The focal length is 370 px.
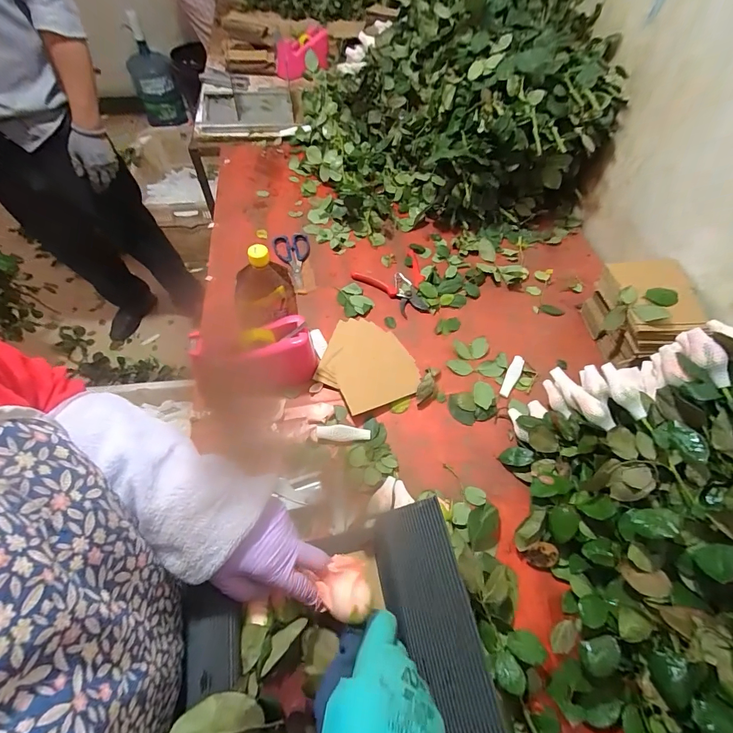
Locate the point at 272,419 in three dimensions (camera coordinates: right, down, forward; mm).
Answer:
(-157, 88, 619)

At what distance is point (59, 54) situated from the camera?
0.824 metres

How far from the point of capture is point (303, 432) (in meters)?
0.611

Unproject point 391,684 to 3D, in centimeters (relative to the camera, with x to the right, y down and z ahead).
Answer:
(1.8, 22.9, 26.9)

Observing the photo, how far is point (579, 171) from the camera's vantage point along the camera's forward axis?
884 millimetres

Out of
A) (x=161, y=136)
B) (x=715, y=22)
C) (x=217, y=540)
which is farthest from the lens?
(x=161, y=136)

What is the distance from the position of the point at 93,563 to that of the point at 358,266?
26.91 inches

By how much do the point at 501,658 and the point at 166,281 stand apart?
5.035 feet

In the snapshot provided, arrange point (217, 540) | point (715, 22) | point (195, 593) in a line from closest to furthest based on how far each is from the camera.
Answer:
1. point (217, 540)
2. point (195, 593)
3. point (715, 22)

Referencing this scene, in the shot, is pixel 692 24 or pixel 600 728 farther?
pixel 692 24

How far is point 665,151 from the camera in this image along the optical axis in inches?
28.86

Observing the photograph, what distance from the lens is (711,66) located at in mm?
620

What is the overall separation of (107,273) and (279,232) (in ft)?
3.204

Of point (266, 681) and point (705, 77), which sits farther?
point (705, 77)

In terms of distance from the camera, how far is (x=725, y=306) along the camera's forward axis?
62.0 cm

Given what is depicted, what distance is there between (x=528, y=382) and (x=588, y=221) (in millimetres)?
476

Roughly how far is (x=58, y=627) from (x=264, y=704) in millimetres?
194

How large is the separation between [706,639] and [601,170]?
89.2 centimetres

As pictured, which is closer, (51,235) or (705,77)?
(705,77)

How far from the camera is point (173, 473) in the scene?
32.9cm

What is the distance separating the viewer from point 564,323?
76.0 cm

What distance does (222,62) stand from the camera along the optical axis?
1.226 m

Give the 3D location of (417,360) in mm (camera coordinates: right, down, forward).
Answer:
(95, -11, 690)
